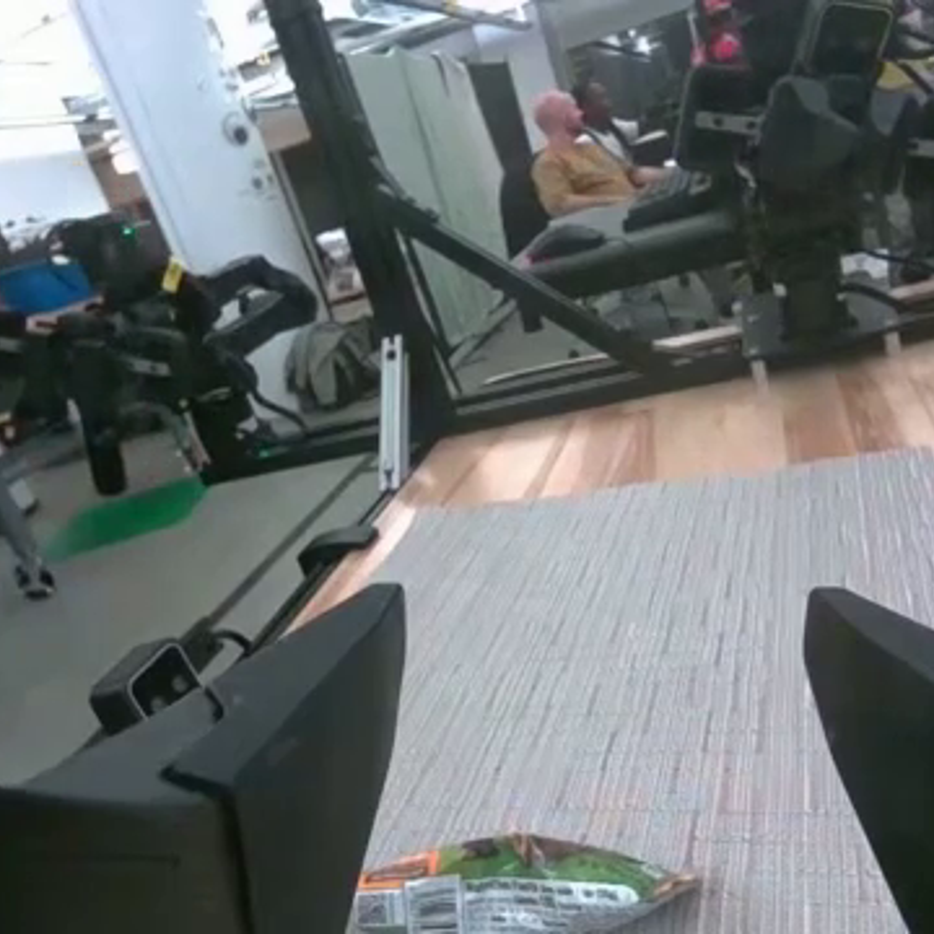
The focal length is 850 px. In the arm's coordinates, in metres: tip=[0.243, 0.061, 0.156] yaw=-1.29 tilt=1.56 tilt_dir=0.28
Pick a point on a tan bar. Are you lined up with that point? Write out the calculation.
Tan bar: at (522, 891)
Going straight down, the gripper lands: below the picture
Offset right in the picture ≈ -0.054 m
Offset up in the picture ≈ 0.110 m
Picture right, in the arm's axes = (cos(yaw), sin(yaw)) = (cos(-1.29), sin(-1.29)) = (0.277, -0.961)
Picture up, in the arm's axes = (-sin(yaw), cos(yaw)) = (0.961, 0.277)
Move = offset right × picture right + offset up × picture up = -0.054 × (0.277, -0.961) + 0.110 × (0.961, 0.277) = (0.091, 0.082) m
New position = tip + move = (0.243, 0.061) + (0.091, 0.082) = (0.334, 0.143) m
Length of the move = √(0.091² + 0.082²) = 0.122 m
Lined up (within 0.02 m)? 0.122 ≥ 0.02, so no
